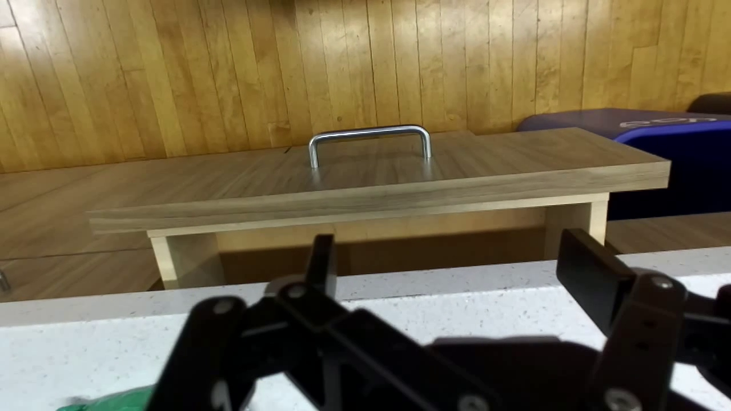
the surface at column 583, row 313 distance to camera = 285 mm
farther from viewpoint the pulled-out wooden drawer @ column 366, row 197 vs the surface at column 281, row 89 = the surface at column 281, row 89
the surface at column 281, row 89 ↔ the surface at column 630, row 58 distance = 858 mm
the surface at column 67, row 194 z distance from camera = 768 mm
